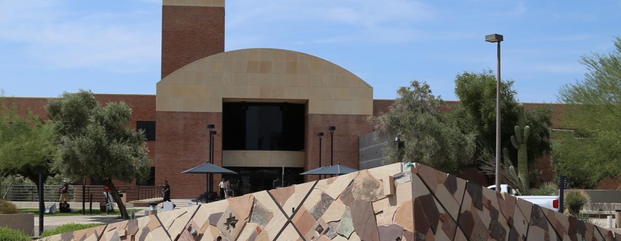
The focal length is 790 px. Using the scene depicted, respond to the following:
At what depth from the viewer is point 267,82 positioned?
50.9 meters

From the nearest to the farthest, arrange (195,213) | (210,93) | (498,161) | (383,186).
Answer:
1. (383,186)
2. (195,213)
3. (498,161)
4. (210,93)

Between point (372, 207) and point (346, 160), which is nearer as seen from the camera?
point (372, 207)

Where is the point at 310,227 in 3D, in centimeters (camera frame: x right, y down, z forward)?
(0, 121, 895)

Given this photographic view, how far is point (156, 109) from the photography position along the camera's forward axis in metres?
50.7

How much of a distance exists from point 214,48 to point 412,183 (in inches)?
2039

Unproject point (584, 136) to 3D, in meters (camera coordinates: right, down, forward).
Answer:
(13.34, 0.77, 38.07)

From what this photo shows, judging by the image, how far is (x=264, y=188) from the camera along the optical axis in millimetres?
52253

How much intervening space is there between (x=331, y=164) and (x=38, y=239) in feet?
121

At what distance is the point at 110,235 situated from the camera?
11.4m

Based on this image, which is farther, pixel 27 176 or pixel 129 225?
pixel 27 176

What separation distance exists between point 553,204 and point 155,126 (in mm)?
37313

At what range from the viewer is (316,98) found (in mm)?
51120

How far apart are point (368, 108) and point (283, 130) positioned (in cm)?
612

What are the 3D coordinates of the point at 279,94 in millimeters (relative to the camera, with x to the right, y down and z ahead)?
(-1985, -1678, 50937)

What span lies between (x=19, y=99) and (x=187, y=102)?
1203 centimetres

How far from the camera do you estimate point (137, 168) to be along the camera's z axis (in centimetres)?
3292

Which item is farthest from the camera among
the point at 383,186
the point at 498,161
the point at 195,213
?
the point at 498,161

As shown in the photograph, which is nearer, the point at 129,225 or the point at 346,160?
the point at 129,225

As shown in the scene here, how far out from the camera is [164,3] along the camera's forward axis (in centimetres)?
5897

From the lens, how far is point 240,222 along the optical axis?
9.77 metres

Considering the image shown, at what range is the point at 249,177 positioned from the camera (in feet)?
175

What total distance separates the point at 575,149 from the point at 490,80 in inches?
495
